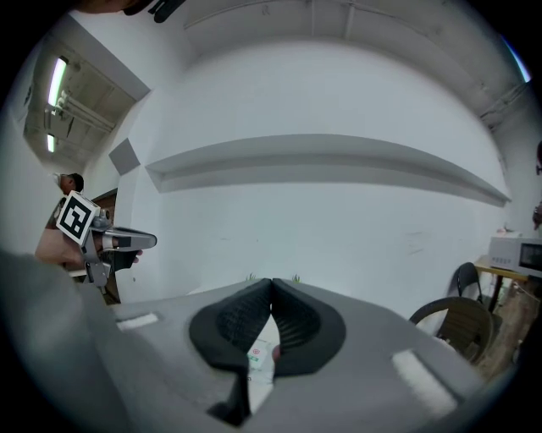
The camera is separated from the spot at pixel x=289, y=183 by 62.5 cm.
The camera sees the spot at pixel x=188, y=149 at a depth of 55.0 cm.
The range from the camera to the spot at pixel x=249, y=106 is 52.2 cm.
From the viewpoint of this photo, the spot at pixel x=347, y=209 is 57.1 cm away.
